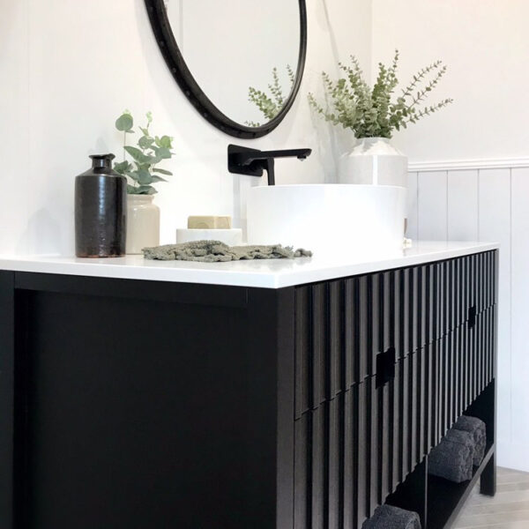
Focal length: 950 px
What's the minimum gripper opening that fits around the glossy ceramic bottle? 0.09 m.
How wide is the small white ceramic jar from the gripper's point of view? 0.06 m.
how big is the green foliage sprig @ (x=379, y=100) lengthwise 0.37 m.
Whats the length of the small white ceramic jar 0.11 m.
